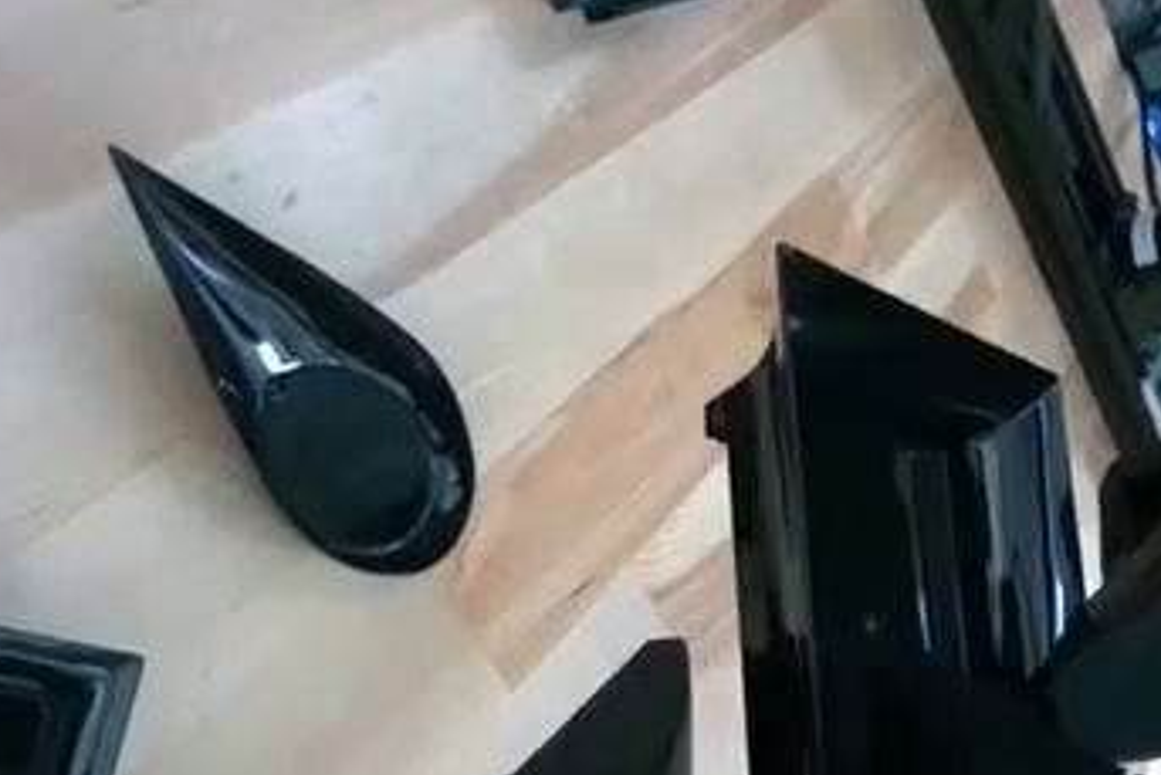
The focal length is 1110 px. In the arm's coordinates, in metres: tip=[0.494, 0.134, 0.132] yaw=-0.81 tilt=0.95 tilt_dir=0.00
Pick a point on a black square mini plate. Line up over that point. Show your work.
Black square mini plate: at (898, 600)
Spot straight below the gripper: (807, 698)
Offset right in the image ~ 0.008 m
Offset up in the image ~ 0.011 m
Image right, in the arm's axes = (cos(yaw), sin(yaw)) = (cos(-0.81), sin(-0.81)) = (0.689, -0.724)
Image up, in the arm's axes = (-sin(yaw), cos(yaw)) = (0.724, 0.689)
Move = offset right * image right + offset up * image up = 0.008 * (0.689, -0.724) + 0.011 * (0.724, 0.689) = (0.013, 0.002) m
Target = tip + move = (0.494, 0.134) + (0.013, 0.002) = (0.507, 0.136) m
Length of the move = sqrt(0.013**2 + 0.002**2) = 0.013 m
Lined up to begin with (within 0.02 m)? 0.013 < 0.02, so yes
